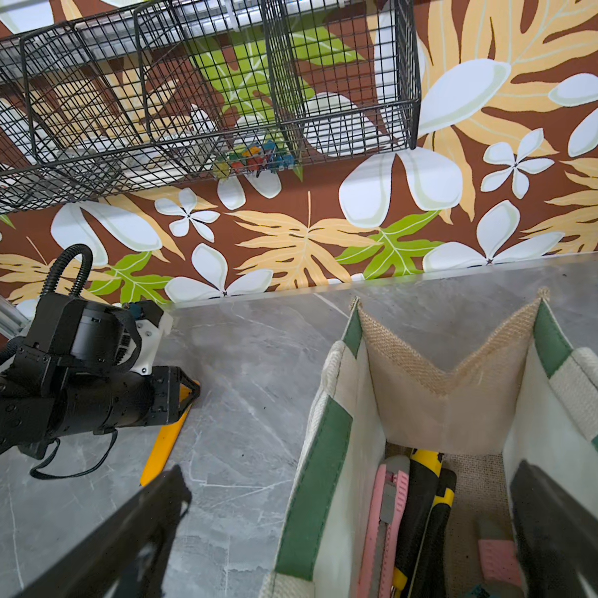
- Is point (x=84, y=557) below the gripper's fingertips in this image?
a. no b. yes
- b.
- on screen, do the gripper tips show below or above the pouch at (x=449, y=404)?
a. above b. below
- b.
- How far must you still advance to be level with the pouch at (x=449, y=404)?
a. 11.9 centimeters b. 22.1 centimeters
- a.
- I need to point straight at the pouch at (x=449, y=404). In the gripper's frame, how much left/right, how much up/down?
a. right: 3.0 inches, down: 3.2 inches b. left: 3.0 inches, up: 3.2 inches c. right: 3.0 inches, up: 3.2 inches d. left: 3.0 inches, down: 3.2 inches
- a.
